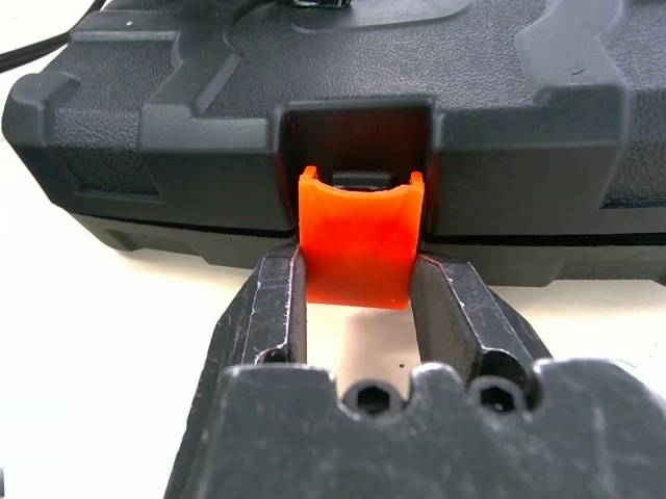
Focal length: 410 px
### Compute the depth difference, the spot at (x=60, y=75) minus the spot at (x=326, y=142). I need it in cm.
2.4

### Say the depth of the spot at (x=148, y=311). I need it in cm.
13.7

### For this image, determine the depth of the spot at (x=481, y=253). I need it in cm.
10.7

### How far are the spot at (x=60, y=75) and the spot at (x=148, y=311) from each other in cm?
7.7

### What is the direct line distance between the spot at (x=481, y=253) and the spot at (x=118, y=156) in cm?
9.9

